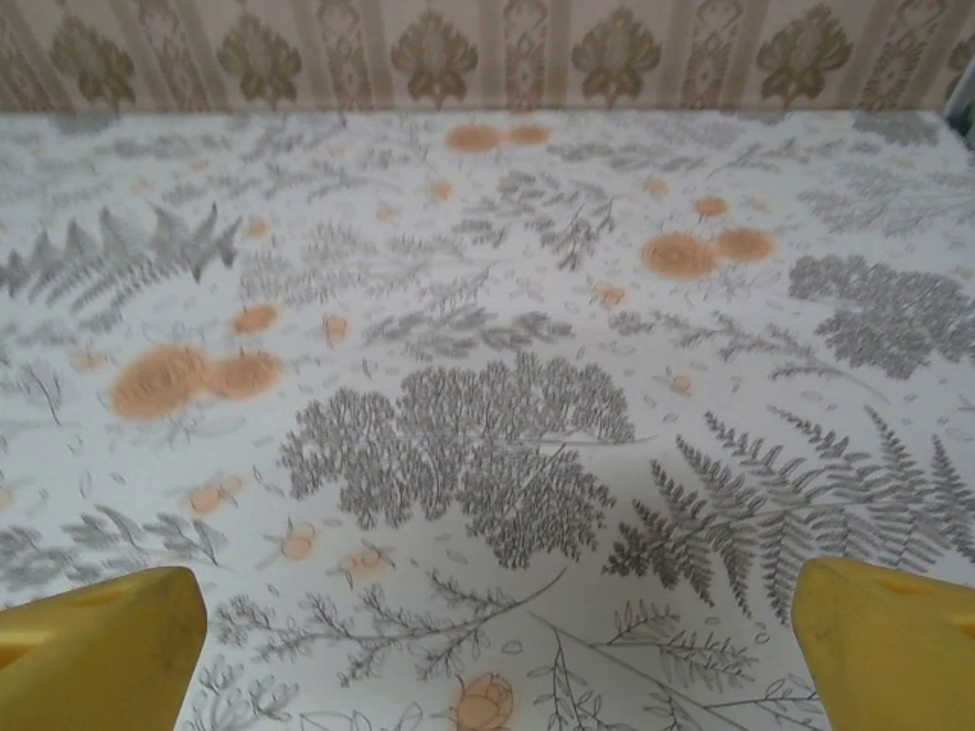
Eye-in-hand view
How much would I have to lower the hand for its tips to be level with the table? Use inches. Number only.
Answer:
5.0
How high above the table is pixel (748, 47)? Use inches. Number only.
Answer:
1.2
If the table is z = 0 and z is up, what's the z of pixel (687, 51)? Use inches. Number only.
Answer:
1.1
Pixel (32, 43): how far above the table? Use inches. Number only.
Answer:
1.4
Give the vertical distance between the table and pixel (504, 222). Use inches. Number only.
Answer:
0.0
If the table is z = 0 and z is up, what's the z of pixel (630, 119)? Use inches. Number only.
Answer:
0.0
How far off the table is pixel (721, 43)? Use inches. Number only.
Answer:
1.3
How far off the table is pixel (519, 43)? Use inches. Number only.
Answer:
1.3
